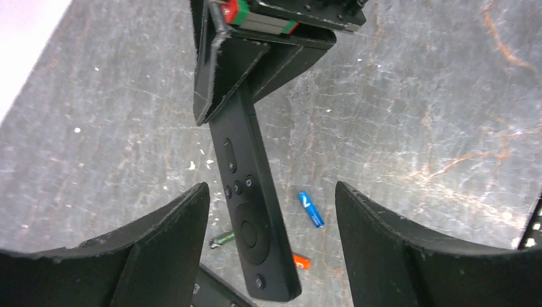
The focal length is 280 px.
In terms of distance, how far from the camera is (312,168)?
32.0cm

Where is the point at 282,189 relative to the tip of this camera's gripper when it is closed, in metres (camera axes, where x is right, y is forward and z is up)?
(0.011, 0.174, -0.023)

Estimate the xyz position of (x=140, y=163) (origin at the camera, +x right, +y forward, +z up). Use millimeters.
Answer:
(-184, 374, -12)

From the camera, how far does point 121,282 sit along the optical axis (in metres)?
0.064

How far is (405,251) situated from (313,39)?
0.312ft

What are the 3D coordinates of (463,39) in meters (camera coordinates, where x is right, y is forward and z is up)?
(0.211, 0.307, 0.129)

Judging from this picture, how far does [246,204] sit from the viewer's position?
0.467 ft

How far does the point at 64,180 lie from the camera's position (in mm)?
398

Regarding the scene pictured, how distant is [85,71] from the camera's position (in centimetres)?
42.6

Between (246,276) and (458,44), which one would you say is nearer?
(246,276)

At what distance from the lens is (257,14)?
0.325ft

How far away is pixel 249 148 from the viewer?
0.139 meters

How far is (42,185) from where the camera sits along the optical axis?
40.6cm

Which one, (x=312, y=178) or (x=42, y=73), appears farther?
(x=42, y=73)

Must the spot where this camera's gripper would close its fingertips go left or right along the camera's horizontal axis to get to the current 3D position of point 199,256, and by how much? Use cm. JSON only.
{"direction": "left", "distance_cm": 3.4}

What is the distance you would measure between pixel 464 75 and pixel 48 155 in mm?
569

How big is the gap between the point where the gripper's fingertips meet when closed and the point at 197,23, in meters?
0.098

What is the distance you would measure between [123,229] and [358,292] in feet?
0.297

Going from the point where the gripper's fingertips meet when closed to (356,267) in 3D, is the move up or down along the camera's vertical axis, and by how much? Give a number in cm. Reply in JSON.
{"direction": "down", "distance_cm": 2.8}

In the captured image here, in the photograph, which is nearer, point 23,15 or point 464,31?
point 464,31

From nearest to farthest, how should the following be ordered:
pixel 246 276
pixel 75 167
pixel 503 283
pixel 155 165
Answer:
pixel 503 283 < pixel 246 276 < pixel 155 165 < pixel 75 167

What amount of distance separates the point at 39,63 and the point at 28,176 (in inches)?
7.38

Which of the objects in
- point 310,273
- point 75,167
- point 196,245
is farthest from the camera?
point 75,167

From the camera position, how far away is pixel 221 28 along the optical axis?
0.102 meters

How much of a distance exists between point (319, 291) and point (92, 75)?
0.442 meters

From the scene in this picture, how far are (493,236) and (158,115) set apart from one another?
0.415 metres

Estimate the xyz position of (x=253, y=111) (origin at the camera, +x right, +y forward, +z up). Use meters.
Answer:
(-0.012, 0.146, 0.023)
